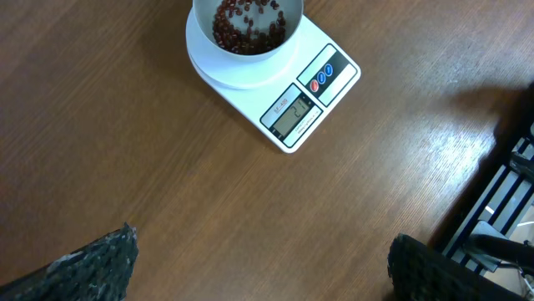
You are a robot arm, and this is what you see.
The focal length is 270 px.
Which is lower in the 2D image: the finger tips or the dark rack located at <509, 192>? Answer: the finger tips
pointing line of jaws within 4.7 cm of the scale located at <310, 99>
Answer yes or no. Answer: no
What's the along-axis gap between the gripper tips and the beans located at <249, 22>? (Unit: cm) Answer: 29.8 cm
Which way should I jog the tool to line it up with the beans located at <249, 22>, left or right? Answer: left
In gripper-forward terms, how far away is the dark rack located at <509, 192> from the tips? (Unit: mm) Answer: 225 mm
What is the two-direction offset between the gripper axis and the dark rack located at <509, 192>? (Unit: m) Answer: 0.321 m to the right, 0.134 m down
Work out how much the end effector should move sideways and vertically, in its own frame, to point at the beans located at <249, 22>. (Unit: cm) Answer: 2.3 cm to the left, 6.8 cm up
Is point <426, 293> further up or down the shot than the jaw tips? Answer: down
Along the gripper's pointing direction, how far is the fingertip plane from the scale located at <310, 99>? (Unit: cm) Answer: 27.8 cm
